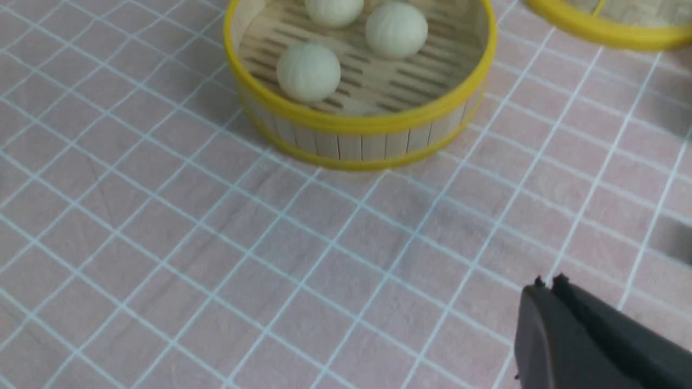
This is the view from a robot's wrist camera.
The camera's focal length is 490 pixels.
Determine whether the spot at [581, 369] is positioned farther from the camera than the spot at [328, 339]. Answer in JSON. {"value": false}
Which sits closer to the camera, the spot at [331, 230] or the spot at [621, 58], in this frame? Answer in JSON. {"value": "spot at [331, 230]"}
Estimate how far the spot at [581, 369] lies from the spot at [328, 339] in the physical scene. Use mm. Answer in JSON. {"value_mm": 266}
